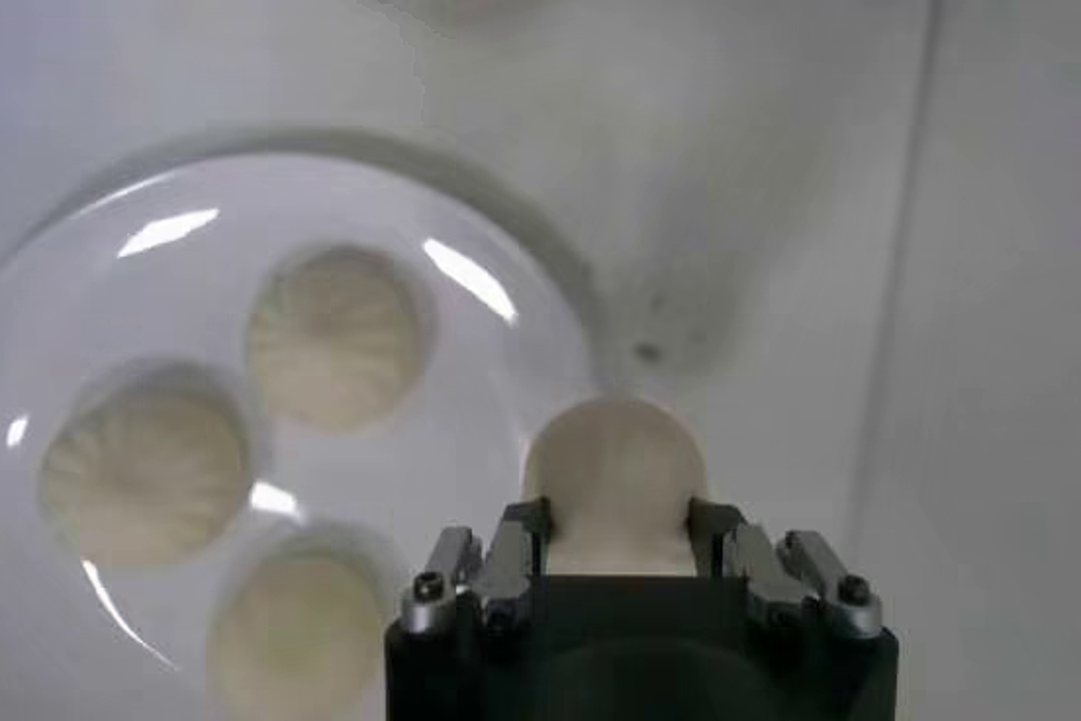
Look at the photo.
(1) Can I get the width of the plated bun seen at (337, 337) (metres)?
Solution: 0.089 metres
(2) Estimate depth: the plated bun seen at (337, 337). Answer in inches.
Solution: 12.8 inches
